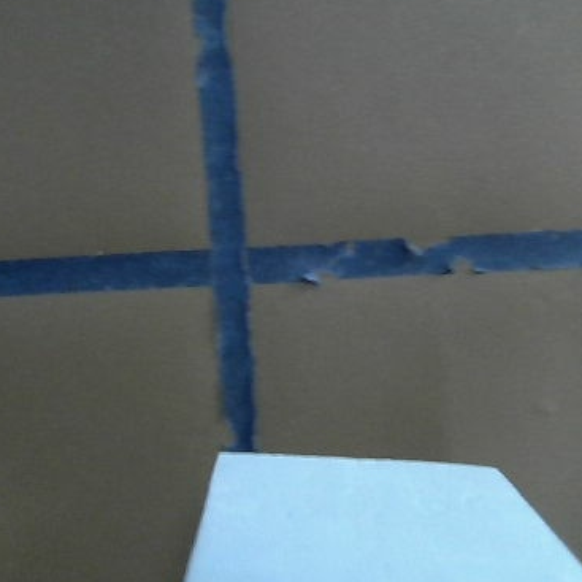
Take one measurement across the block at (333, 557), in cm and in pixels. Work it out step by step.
True size ~ 5.7 cm
Opposite edges: (191, 557), (573, 557)
Size in the image = 573 - 191 = 382 px
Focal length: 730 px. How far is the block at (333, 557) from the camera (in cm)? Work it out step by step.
Depth = focal length * true size / size in the image = 730 * 5.7 / 382 = 10.9 cm
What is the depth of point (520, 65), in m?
0.192
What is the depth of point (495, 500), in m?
0.131
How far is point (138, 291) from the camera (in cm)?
19.7
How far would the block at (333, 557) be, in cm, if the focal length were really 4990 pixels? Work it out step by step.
Depth = focal length * true size / size in the image = 4990 * 5.7 / 382 = 74.5 cm
